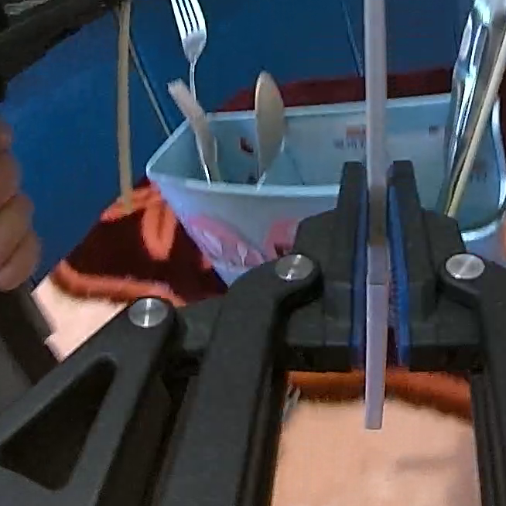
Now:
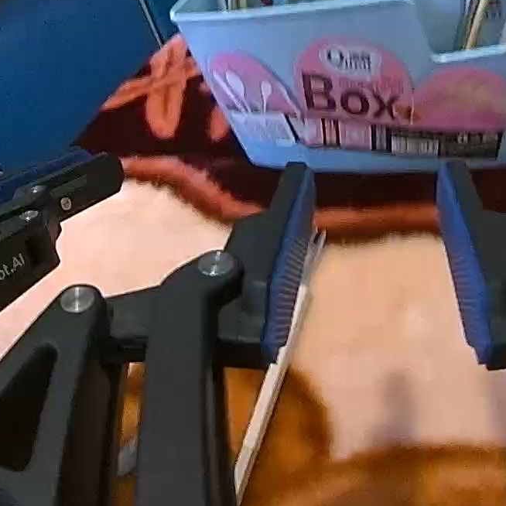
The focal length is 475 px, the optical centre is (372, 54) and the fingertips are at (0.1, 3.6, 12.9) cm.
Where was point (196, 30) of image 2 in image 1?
[171, 190]
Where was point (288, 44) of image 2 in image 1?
[259, 217]
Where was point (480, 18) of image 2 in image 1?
[464, 184]
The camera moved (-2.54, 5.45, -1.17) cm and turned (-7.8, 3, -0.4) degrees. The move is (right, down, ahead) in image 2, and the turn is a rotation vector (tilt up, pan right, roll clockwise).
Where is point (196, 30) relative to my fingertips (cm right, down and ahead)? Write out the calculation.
Match in image 1: (171, 190)
Lens distortion: too large to triangulate
Depth ≈ 25.1 cm
Right of the camera ≈ -9.8 cm
Down from the camera ≈ -1.3 cm
Offset = (right, down, depth) - fingertips = (-9.8, -1.3, 25.1) - (0.1, 3.6, 12.9) = (-9.9, -4.9, 12.2) cm
Would the fingertips close on that exact spot? no
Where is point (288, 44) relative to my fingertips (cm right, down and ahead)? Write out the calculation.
Match in image 1: (259, 217)
Lens distortion: too large to triangulate
Depth ≈ 23.5 cm
Right of the camera = (x - centre x) × depth / focal length = (288 - 372) × 23.5 / 475 = -4.2 cm
Down from the camera = (y - centre y) × depth / focal length = (44 - 54) × 23.5 / 475 = -0.5 cm
Offset = (right, down, depth) - fingertips = (-4.2, -0.5, 23.5) - (0.1, 3.6, 12.9) = (-4.3, -4.1, 10.6) cm
Would the fingertips close on that exact spot? no
